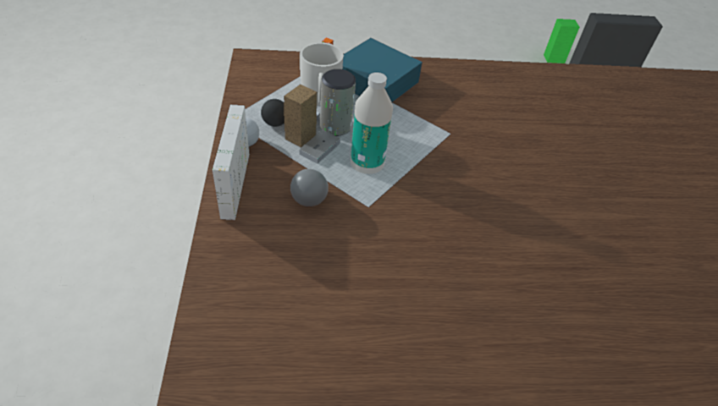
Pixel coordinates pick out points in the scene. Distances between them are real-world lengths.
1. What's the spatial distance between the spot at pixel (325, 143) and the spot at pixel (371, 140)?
12.7 centimetres
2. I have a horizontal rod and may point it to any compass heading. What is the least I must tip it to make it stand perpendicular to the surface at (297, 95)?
90°
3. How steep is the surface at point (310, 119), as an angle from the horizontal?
90°
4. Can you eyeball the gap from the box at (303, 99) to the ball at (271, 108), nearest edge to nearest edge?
1.9 centimetres
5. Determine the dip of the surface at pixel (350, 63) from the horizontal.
1°
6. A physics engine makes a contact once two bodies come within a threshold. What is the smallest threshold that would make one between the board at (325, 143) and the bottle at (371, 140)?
4.0 centimetres
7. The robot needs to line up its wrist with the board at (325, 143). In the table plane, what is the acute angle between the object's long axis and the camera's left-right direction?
57°
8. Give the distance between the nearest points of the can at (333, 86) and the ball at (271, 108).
6.4 centimetres
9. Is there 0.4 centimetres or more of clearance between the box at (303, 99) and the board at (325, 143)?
Yes
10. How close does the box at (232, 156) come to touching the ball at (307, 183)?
9.1 centimetres
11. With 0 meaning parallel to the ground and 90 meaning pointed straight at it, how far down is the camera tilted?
47°
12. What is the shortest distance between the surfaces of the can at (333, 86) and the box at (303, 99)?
1.7 centimetres
